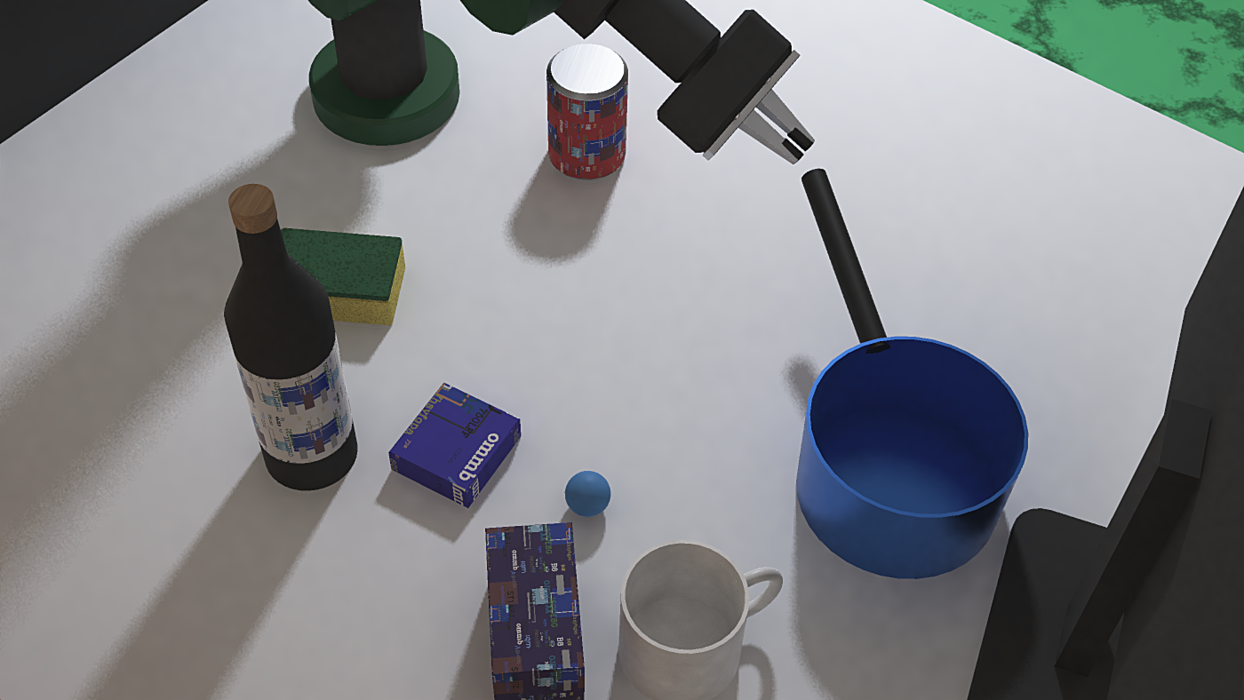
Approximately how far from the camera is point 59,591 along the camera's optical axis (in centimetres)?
121.5

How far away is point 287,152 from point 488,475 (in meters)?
0.426

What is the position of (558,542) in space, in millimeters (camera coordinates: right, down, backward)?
(-47, 141, -1161)

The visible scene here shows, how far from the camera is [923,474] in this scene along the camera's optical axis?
1293 mm

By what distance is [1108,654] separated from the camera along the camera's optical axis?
3.904 feet

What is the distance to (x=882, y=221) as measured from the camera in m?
1.469

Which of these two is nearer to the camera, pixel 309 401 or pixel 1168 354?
pixel 309 401

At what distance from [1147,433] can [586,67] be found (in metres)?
0.583

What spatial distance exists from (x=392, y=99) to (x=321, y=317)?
423mm

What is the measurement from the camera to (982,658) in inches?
46.67

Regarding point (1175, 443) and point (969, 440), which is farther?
point (969, 440)

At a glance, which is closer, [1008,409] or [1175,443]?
[1175,443]

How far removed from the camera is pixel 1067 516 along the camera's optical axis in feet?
4.147

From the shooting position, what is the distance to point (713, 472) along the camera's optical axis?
1.295 metres

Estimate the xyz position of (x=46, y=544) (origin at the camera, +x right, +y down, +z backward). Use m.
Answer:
(-0.451, 0.153, -1.240)

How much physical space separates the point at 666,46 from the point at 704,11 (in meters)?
0.620

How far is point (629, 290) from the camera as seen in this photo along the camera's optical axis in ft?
4.631

